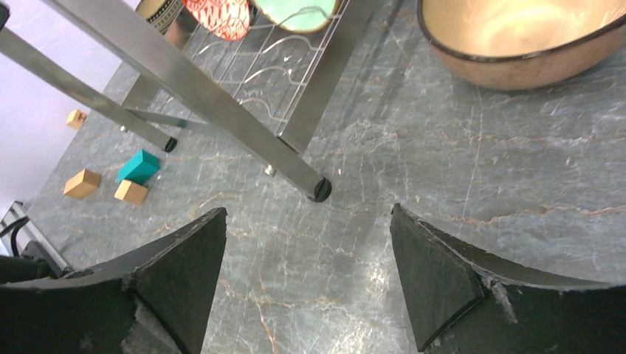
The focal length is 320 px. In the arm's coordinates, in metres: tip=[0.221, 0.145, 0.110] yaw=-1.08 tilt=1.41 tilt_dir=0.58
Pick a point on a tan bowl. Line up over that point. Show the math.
Tan bowl: pixel (516, 44)
Spot straight below the gripper: (380, 261)
Error right in the image ≈ 0.124 m
Error up in the image ≈ 0.141 m
Image right, in the arm's axes = (cos(yaw), sin(yaw)) = (cos(-1.08), sin(-1.08)) = (0.471, -0.882)
Image up, in the arm's axes = (-sin(yaw), cos(yaw)) = (0.882, 0.471)
Move = error right * image right + error up * image up = 0.124 * (0.471, -0.882) + 0.141 * (0.882, 0.471) = (0.183, -0.043) m
New position = tip + move = (0.221, 0.145) + (0.183, -0.043) = (0.404, 0.102) m
Distance to move = sqrt(0.183^2 + (-0.043)^2) = 0.188 m
Lined up to begin with (within 0.02 m)? 0.188 >= 0.02, so no
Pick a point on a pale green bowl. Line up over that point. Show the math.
Pale green bowl: pixel (309, 18)
Spot straight below the gripper: (380, 261)
Error right in the image ≈ -0.032 m
Error up in the image ≈ 0.238 m
Image right, in the arm's axes = (cos(yaw), sin(yaw)) = (cos(-1.08), sin(-1.08)) = (0.471, -0.882)
Image up, in the arm's axes = (-sin(yaw), cos(yaw)) = (0.882, 0.471)
Move = error right * image right + error up * image up = -0.032 * (0.471, -0.882) + 0.238 * (0.882, 0.471) = (0.195, 0.140) m
New position = tip + move = (0.221, 0.145) + (0.195, 0.140) = (0.416, 0.285) m
Distance to move = sqrt(0.195^2 + 0.140^2) = 0.240 m
Lined up to begin with (within 0.02 m)? 0.240 >= 0.02, so no
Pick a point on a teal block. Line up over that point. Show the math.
Teal block: pixel (139, 169)
Spot straight below the gripper: (380, 261)
Error right in the image ≈ -0.305 m
Error up in the image ≈ 0.154 m
Image right, in the arm's axes = (cos(yaw), sin(yaw)) = (cos(-1.08), sin(-1.08)) = (0.471, -0.882)
Image up, in the arm's axes = (-sin(yaw), cos(yaw)) = (0.882, 0.471)
Move = error right * image right + error up * image up = -0.305 * (0.471, -0.882) + 0.154 * (0.882, 0.471) = (-0.008, 0.342) m
New position = tip + move = (0.221, 0.145) + (-0.008, 0.342) = (0.213, 0.487) m
Distance to move = sqrt((-0.008)^2 + 0.342^2) = 0.342 m
Lined up to begin with (within 0.02 m)? 0.342 >= 0.02, so no
